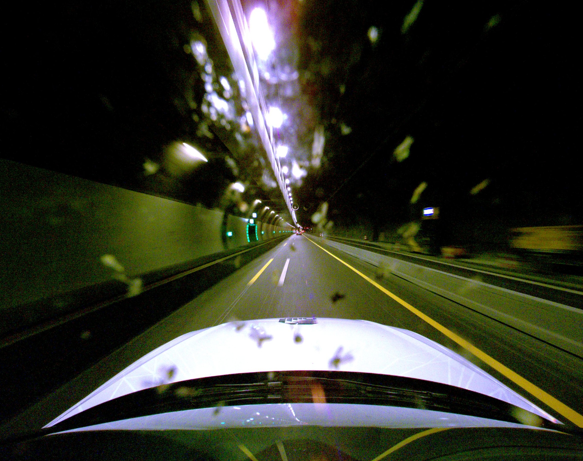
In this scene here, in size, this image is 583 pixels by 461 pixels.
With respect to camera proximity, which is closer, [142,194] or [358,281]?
[358,281]

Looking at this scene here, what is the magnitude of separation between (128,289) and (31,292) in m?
1.76

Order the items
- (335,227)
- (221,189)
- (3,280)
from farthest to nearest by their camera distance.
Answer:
(335,227) > (221,189) > (3,280)

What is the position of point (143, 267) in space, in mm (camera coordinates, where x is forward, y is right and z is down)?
(8892, -5654, 1402)

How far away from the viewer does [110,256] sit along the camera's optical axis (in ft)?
24.6

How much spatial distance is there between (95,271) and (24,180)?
113 inches

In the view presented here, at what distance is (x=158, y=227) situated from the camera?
1026 cm

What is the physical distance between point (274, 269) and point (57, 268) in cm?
618

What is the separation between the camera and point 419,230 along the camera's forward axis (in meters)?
14.5

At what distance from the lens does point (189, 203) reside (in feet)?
41.7

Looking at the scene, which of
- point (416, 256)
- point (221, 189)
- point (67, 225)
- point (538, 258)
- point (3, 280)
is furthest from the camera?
point (221, 189)

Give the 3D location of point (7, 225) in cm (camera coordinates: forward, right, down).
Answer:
(495, -598, -10)

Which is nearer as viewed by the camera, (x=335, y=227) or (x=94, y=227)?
(x=94, y=227)

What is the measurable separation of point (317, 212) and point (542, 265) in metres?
65.8

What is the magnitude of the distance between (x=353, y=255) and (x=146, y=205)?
35.0 feet

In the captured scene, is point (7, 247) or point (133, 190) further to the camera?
point (133, 190)

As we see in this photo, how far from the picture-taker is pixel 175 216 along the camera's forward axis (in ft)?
38.2

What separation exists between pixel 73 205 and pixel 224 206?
39.5ft

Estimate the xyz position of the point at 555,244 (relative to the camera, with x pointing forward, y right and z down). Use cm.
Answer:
(750, 869, 45)

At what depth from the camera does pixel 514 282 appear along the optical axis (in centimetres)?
639

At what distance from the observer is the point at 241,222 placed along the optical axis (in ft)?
82.3

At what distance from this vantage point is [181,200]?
1182 centimetres

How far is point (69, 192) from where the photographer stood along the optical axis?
6.15 m
